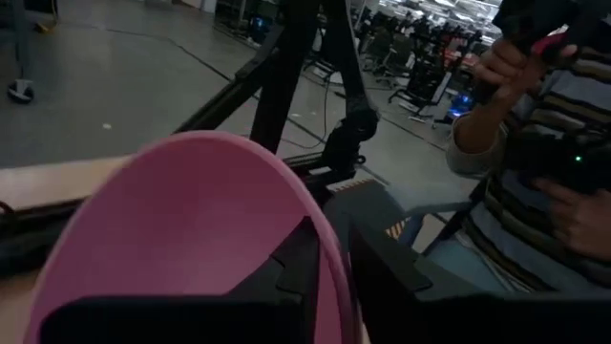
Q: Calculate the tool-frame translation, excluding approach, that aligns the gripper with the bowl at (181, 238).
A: 7.7 cm left, then 3.1 cm down.
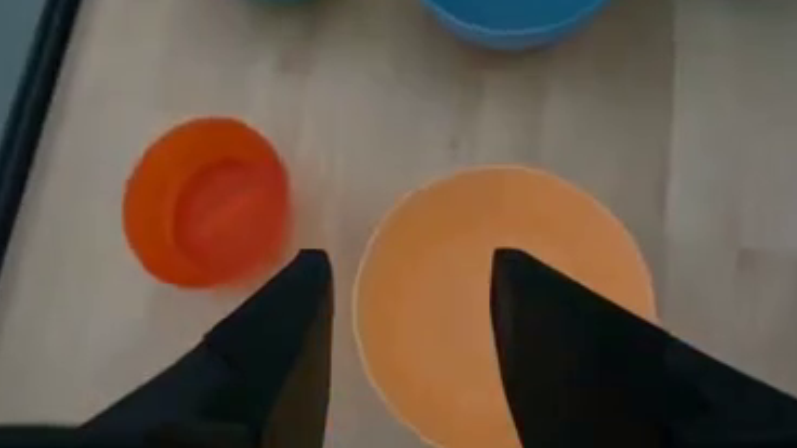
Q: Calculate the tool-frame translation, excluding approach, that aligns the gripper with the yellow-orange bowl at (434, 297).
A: 4.0 cm right, then 18.8 cm down.
